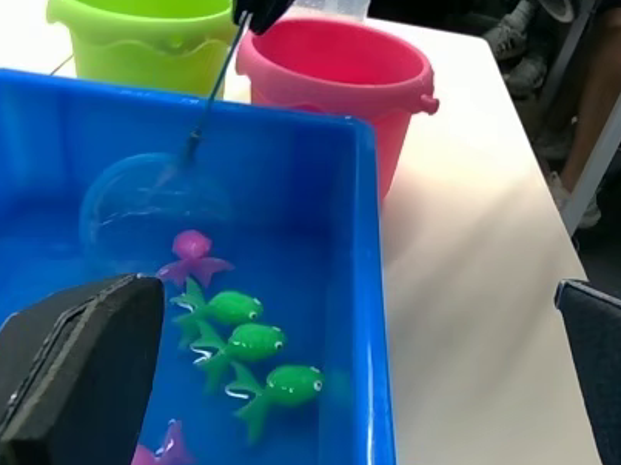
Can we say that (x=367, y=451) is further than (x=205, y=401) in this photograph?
No

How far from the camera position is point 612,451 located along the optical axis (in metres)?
0.08

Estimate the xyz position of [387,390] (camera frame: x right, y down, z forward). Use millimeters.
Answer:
(22, 46, 174)

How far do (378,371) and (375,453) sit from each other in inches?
1.11

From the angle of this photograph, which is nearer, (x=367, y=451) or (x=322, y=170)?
(x=367, y=451)

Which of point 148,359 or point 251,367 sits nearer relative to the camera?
point 148,359

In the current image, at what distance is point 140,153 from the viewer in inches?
11.97

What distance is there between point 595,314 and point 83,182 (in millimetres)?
280

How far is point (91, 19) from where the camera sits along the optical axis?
1.159 ft

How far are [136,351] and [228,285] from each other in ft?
0.69

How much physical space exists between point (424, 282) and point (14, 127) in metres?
0.23

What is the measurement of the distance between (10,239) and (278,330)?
14.5 centimetres

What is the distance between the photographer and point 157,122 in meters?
0.30

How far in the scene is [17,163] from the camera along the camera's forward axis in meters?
0.31

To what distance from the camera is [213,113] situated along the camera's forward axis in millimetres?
294

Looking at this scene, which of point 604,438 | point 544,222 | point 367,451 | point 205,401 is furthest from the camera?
point 544,222

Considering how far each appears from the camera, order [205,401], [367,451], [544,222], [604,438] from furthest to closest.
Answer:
[544,222] → [205,401] → [367,451] → [604,438]

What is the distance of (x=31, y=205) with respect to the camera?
0.32 meters

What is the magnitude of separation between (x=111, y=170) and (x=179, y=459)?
0.514 feet

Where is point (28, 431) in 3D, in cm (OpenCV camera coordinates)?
(-2.6, 1.8, 5.6)

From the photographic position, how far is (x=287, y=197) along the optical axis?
12.21 inches

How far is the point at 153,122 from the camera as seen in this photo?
0.978 ft

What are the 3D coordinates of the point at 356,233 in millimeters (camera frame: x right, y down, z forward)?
(17, 0, 230)
